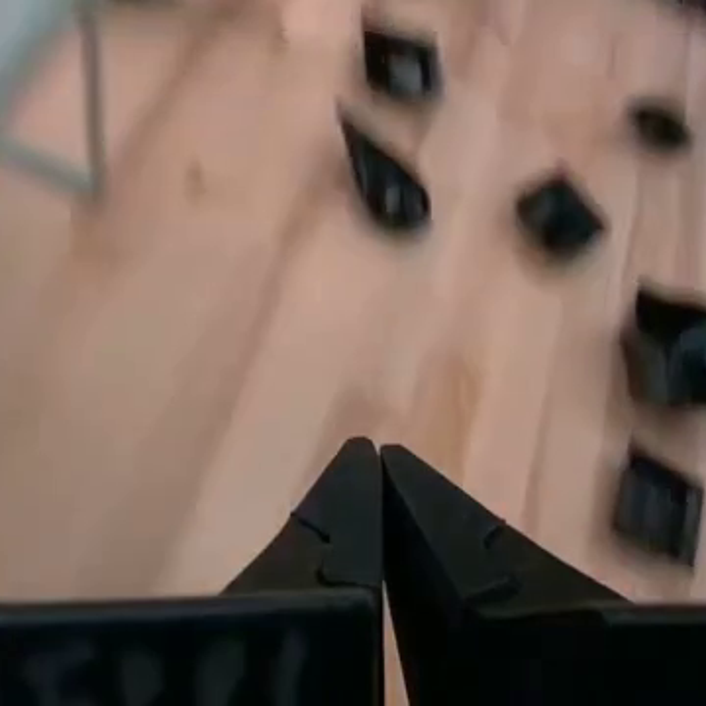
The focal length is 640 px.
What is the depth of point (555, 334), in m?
0.395
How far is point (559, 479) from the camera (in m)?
0.364
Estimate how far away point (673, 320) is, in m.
0.411
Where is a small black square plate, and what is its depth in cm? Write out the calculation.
Position in the image: (659, 506)
Opposite edges: (619, 489), (698, 522)
Apparent span = √((698 - 619)² + (522 - 489)²) = 86 px
True span ≈ 5.2 cm
Distance from the camera = focal length · true span / apparent span = 640 · 5.2 / 86 = 38.7 cm
